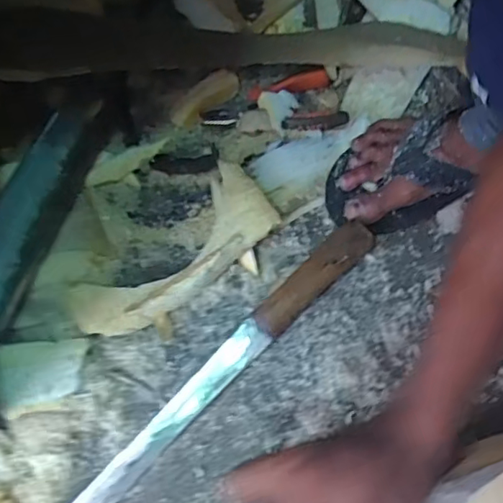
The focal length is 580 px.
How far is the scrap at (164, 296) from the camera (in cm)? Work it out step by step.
Edge pixels: (85, 334), (258, 186)
True span: about 22.8 cm
Span in pixels = sqrt((258 - 85)^2 + (334 - 186)^2) = 228 px
Depth = focal length * true span / span in pixels = 580 * 22.8 / 228 = 58.0 cm
